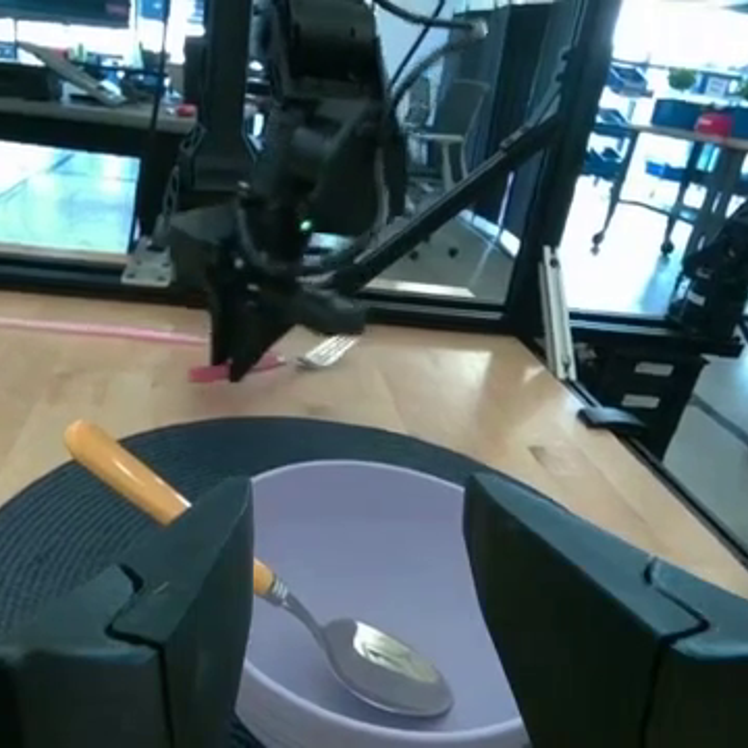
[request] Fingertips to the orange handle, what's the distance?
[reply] The orange handle is located 12.4 cm from the end effector's fingertips.
